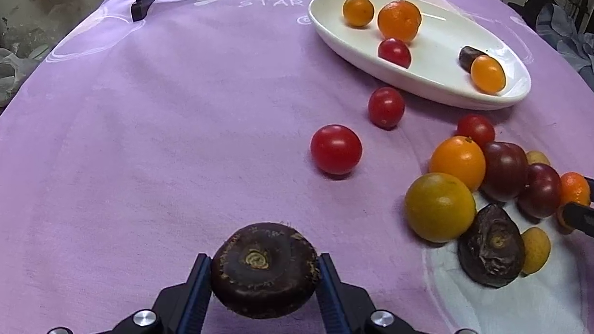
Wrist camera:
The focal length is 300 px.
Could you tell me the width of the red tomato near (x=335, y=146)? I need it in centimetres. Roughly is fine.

3 cm

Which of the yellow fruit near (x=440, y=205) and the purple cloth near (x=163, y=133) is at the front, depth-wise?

the yellow fruit

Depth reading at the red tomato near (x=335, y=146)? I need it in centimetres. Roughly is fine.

16 cm

